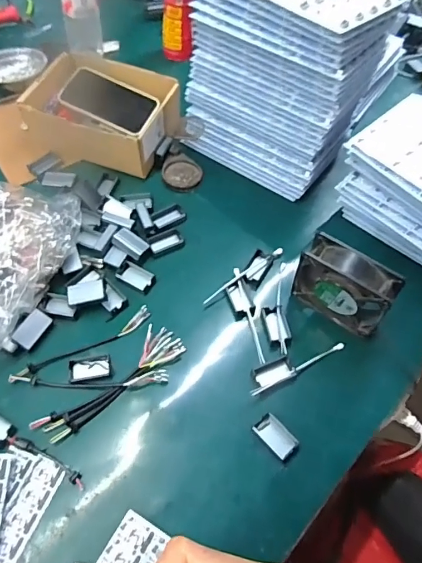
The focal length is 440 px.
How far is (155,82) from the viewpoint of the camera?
0.752m

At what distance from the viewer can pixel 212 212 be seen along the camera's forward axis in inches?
28.32

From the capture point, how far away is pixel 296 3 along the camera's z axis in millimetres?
540

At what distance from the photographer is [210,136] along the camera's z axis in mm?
752

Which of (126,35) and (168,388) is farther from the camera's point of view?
(126,35)

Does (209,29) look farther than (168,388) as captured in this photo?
Yes

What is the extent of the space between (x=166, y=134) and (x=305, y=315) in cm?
39.4

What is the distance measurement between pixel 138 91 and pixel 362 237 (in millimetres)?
453

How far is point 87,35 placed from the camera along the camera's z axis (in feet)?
2.835

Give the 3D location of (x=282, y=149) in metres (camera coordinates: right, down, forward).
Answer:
(0.113, -0.208, 0.690)

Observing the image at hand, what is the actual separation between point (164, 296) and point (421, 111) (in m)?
0.478

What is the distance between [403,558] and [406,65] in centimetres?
95.0

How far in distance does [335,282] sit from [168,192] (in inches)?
12.93

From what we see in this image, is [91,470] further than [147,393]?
No

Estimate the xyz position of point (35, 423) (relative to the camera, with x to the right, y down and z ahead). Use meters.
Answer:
(-0.207, 0.167, 0.517)

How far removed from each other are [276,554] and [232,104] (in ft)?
1.982

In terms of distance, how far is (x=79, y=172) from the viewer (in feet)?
2.409

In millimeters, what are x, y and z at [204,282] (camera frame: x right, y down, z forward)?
(-9, 2, 643)

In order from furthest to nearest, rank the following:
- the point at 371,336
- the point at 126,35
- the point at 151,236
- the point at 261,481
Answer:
1. the point at 126,35
2. the point at 151,236
3. the point at 371,336
4. the point at 261,481

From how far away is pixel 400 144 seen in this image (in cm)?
62.7

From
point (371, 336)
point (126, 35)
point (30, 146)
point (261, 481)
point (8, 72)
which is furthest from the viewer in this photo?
point (126, 35)

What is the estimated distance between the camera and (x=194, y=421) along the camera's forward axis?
0.526m

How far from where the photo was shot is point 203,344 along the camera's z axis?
0.588 m
